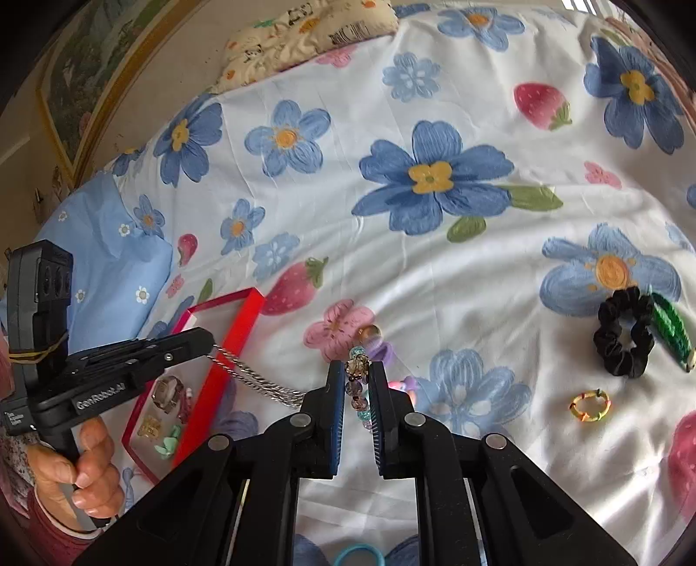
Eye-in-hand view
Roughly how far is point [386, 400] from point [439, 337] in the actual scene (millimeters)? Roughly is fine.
157
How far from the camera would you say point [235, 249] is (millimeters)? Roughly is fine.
558
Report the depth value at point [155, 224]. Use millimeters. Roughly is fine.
668
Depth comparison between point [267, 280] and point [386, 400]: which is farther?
point [267, 280]
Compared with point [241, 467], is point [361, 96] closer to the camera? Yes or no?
no
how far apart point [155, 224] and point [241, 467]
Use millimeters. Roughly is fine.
906
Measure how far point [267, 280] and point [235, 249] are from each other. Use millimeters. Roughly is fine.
180
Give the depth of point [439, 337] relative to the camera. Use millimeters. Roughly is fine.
230
